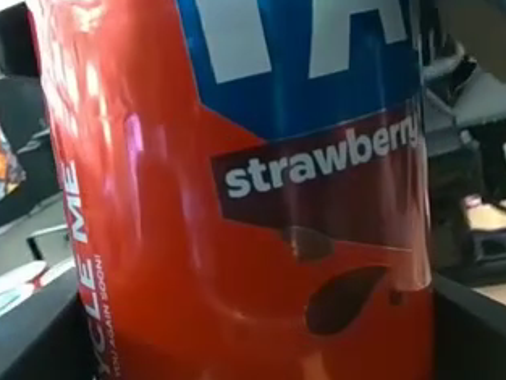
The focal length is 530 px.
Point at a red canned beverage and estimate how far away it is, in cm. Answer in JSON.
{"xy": [225, 15], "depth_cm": 6.8}
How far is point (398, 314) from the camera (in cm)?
7.9
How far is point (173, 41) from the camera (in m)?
0.070
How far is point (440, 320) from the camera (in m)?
0.090
